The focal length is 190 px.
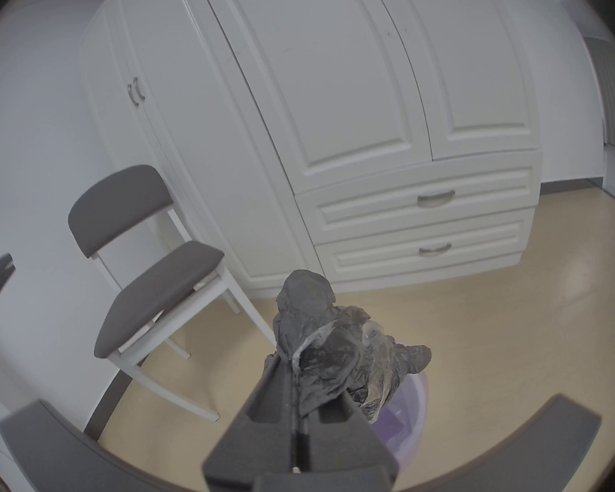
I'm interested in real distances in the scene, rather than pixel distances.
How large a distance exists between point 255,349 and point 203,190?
63.4cm

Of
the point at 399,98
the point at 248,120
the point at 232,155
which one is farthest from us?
the point at 232,155

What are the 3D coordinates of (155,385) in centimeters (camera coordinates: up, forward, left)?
(-34.4, 30.1, 37.1)

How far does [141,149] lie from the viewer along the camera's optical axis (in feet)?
1.749

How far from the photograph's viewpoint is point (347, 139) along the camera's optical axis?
1.452 feet

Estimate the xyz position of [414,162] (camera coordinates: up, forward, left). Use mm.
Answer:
(218, 434, -282)

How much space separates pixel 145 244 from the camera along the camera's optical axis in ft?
2.940

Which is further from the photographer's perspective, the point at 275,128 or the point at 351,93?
the point at 275,128

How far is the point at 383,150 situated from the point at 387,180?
80 mm

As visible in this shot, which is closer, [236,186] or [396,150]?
[396,150]

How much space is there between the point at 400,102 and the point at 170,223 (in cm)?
94.9

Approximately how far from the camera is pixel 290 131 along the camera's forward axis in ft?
1.491

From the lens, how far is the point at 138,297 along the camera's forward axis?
1.158 feet

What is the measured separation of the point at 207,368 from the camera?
622 millimetres

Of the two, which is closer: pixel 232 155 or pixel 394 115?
pixel 394 115

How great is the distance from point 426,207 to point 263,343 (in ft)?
2.409

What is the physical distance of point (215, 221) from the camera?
673 millimetres

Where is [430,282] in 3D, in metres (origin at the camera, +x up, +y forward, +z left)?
(-0.136, 0.642, -0.470)

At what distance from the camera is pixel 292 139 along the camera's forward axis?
46.6 centimetres

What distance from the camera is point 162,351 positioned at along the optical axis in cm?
75.7

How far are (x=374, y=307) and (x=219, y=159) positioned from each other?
73.6 cm

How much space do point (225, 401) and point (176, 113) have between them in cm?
97.9

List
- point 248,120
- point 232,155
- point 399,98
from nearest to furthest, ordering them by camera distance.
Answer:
point 399,98 → point 248,120 → point 232,155
